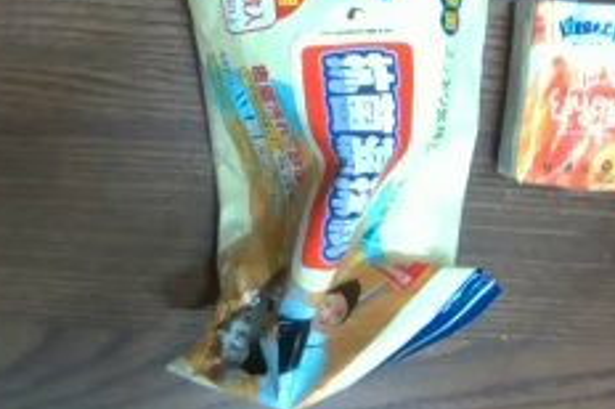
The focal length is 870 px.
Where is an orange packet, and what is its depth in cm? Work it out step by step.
Pixel: (573, 128)
Opposite edges: (568, 186), (585, 3)
Apparent span = √((585 − 568)² + (186 − 3)²) = 184 px
Physical span ≈ 7.2 cm
Distance = focal length × physical span ÷ apparent span = 870 × 7.2 ÷ 184 = 34.0 cm
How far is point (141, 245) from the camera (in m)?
0.367
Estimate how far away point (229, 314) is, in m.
0.337
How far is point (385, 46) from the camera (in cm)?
32.0
